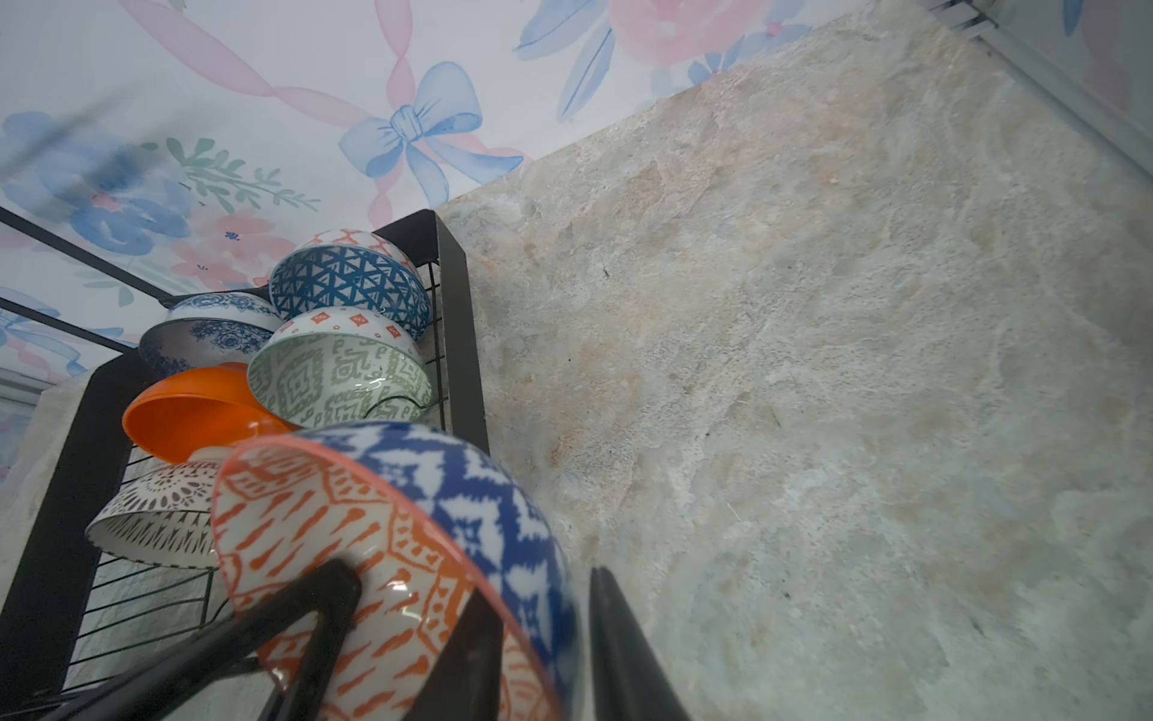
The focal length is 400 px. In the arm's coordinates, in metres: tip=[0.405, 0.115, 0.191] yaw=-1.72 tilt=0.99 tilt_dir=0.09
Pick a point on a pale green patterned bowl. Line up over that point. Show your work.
Pale green patterned bowl: at (326, 379)
Spot straight below the gripper: (540, 592)
Error right in the picture ≈ -0.228 m
Error up in the picture ≈ 0.144 m
Picture right, in the arm's axes = (cos(yaw), sin(yaw)) = (cos(-1.72), sin(-1.72)) = (-0.149, -0.989)
Picture up, in the arm's axes = (-sin(yaw), cos(yaw)) = (0.989, -0.149)
Move = error right * picture right + error up * picture up = -0.228 * (-0.149, -0.989) + 0.144 * (0.989, -0.149) = (0.176, 0.204) m
Target = tip + move = (0.405, 0.115) + (0.176, 0.204) = (0.581, 0.319) m
Length of the move = sqrt(0.176^2 + 0.204^2) = 0.269 m
Already lined up (within 0.02 m)? 0.269 >= 0.02, so no
